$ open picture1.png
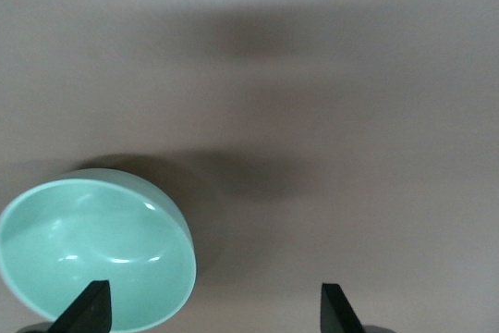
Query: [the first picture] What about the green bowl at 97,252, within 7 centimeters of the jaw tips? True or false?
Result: false
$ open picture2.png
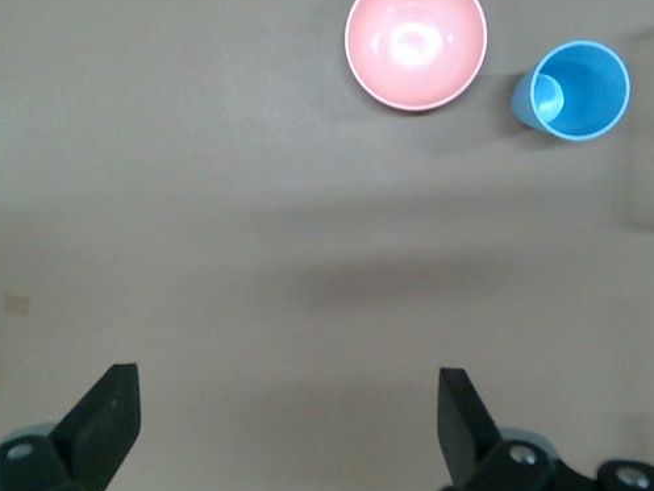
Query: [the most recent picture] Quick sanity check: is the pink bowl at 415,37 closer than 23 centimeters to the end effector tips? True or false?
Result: false
